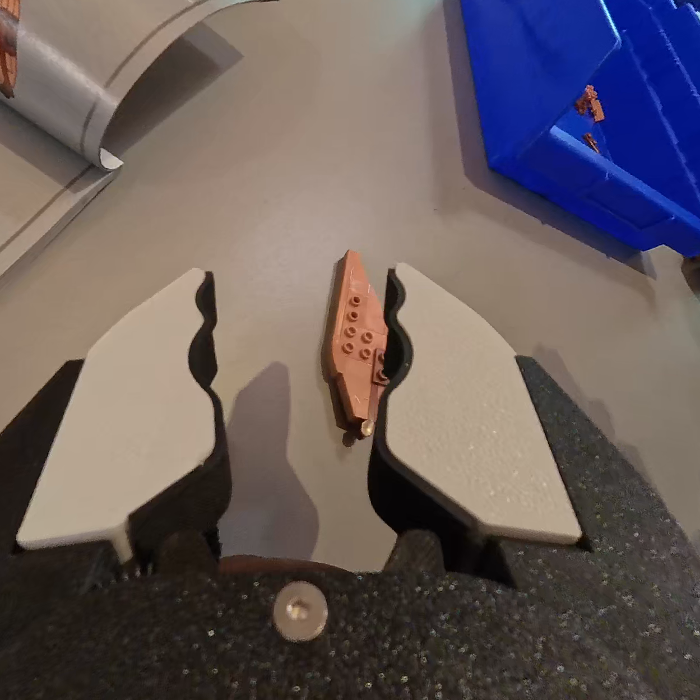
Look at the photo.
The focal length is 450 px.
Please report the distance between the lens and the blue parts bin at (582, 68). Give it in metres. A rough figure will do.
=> Around 0.26 m.
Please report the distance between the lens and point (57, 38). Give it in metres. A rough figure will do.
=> Around 0.12 m.
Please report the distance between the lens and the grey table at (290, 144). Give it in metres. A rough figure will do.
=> Around 0.23 m.
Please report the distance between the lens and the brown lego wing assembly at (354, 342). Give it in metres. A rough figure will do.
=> Around 0.19 m.
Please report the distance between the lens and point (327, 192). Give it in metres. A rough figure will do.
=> Around 0.23 m.
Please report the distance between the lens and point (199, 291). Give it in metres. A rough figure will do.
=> Around 0.11 m.
